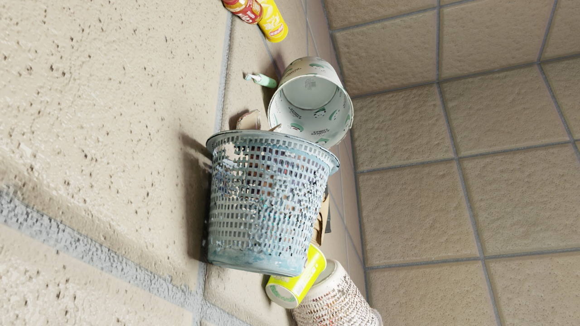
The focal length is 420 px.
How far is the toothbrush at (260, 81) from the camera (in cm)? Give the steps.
Edges: (245, 74), (276, 86)
True span across the line of sight ≈ 8.6 cm
Apparent span = √((276 - 245)² + (86 - 74)²) = 33 px
Depth = focal length × true span / apparent span = 420 × 8.6 / 33 = 109.5 cm
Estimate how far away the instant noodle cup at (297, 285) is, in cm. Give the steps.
Edges: (316, 246), (275, 303)
True span across the line of sight ≈ 15.6 cm
Apparent span = √((316 - 275)² + (303 - 246)²) = 70 px
Depth = focal length × true span / apparent span = 420 × 15.6 / 70 = 93.6 cm
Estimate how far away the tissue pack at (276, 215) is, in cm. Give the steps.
Edges: (274, 196), (274, 235)
True span across the line of sight ≈ 9.1 cm
Apparent span = 235 - 196 = 39 px
Depth = focal length × true span / apparent span = 420 × 9.1 / 39 = 98.0 cm
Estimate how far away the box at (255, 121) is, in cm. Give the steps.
Edges: (236, 122), (281, 125)
True span across the line of sight ≈ 9.7 cm
Apparent span = √((281 - 236)² + (125 - 122)²) = 45 px
Depth = focal length × true span / apparent span = 420 × 9.7 / 45 = 90.5 cm
